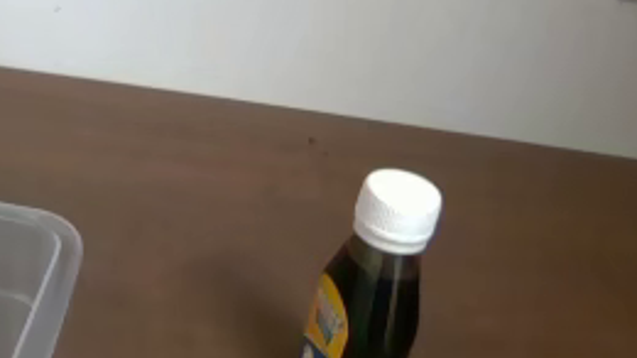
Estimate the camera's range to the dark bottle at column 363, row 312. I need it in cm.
30.9 cm.
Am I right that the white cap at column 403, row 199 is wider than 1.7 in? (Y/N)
N.
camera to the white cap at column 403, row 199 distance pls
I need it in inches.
11.6 in.
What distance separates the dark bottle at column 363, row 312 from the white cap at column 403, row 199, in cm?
4.8 cm.
